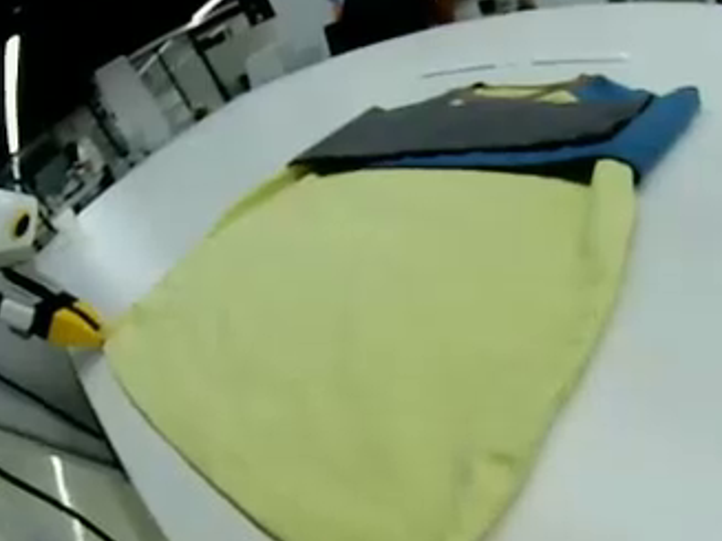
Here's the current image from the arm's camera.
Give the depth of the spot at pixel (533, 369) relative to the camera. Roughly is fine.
About 14 centimeters.
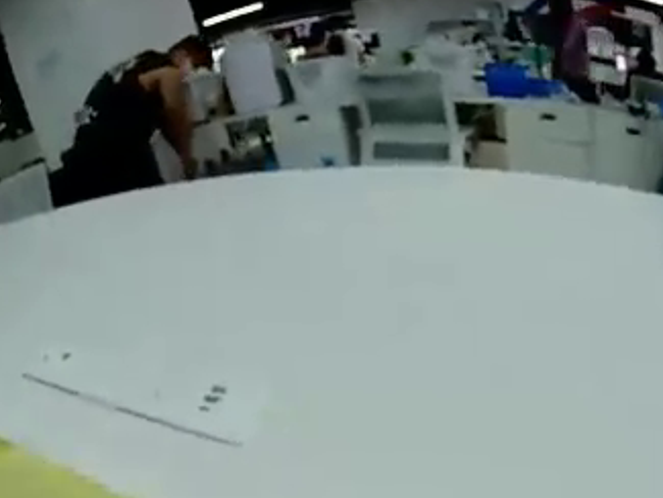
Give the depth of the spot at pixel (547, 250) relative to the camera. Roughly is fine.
About 38 centimeters.
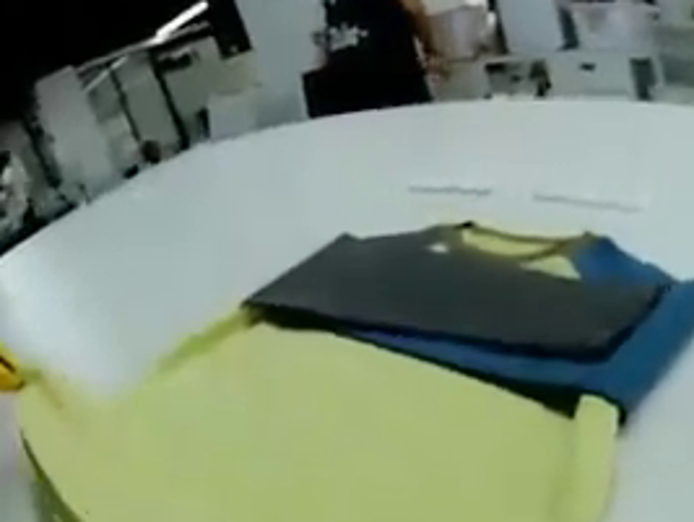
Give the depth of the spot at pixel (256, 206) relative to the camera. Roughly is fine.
About 83 centimeters.
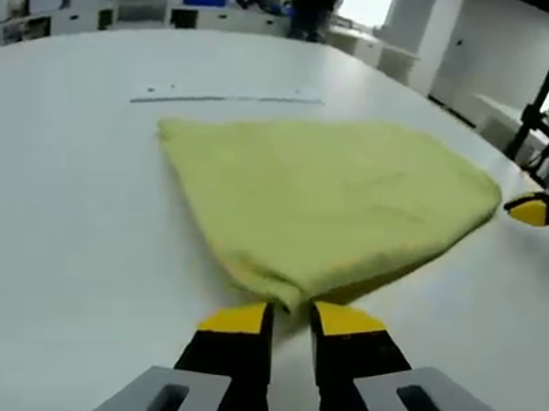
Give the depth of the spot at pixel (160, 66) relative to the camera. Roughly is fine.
About 41 centimeters.
